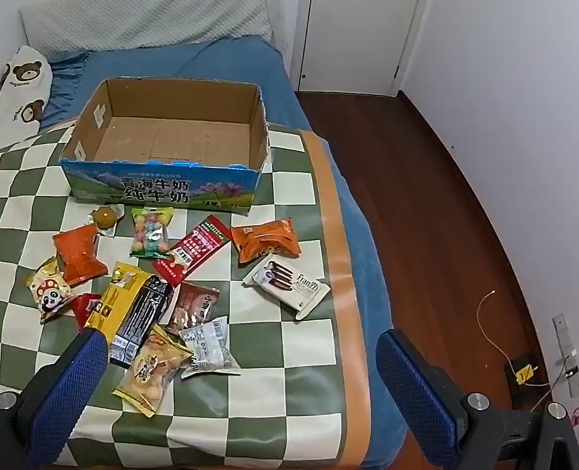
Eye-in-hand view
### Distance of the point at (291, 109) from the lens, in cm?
116.4cm

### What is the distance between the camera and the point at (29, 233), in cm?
47.0cm

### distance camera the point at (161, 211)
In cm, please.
56.0cm

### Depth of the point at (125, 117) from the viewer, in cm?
65.9cm

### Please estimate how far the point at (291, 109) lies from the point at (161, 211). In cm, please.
78.0cm

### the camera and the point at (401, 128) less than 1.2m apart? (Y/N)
N

